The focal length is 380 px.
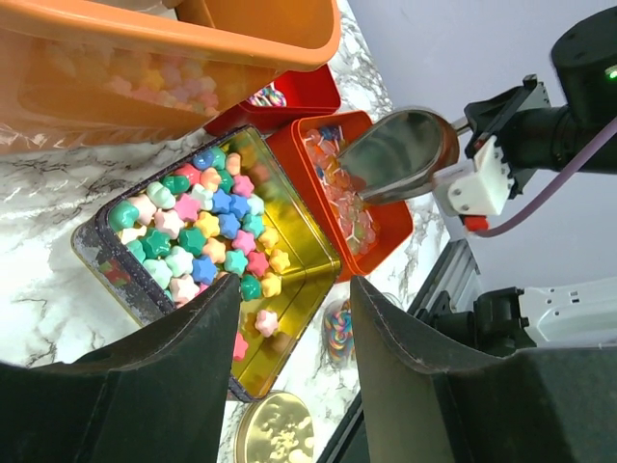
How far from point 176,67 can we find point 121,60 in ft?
0.098

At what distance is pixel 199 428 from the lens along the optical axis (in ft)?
0.302

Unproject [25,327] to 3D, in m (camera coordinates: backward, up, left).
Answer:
(-0.221, -0.054, 0.169)

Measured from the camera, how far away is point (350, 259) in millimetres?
394

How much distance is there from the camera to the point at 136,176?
301 mm

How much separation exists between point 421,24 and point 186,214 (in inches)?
26.30

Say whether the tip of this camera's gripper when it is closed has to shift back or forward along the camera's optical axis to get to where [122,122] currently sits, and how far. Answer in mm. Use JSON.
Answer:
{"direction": "forward", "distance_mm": 80}

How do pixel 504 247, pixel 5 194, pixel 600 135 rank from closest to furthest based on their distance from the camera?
pixel 5 194 < pixel 600 135 < pixel 504 247

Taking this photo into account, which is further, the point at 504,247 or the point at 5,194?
the point at 504,247

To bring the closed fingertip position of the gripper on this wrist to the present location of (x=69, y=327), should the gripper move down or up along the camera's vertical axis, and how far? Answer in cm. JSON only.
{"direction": "down", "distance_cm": 3.9}

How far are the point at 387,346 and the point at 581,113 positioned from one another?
0.940 feet

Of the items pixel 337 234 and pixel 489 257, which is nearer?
pixel 337 234

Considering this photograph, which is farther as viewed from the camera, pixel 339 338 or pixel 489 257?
pixel 489 257

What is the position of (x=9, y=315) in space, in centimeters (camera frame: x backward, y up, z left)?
(-21.7, -4.6, 17.5)

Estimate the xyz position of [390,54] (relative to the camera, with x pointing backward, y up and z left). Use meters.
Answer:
(-0.784, 0.379, -0.167)

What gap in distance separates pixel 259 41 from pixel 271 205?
8.33 inches

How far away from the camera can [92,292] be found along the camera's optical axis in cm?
25.3

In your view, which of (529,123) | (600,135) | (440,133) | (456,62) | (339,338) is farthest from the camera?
(456,62)

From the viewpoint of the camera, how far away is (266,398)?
0.327 m

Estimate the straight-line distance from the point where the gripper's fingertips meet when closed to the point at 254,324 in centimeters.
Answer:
20.1

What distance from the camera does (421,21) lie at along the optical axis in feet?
2.408

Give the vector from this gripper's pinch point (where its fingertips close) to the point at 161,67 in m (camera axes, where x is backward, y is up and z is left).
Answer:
(-0.027, 0.098, 0.064)

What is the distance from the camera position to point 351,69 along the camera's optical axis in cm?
66.3

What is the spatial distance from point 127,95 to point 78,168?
10.5cm

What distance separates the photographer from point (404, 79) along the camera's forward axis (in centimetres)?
78.8

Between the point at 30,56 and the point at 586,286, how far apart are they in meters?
0.581

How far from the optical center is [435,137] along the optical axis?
18.74 inches
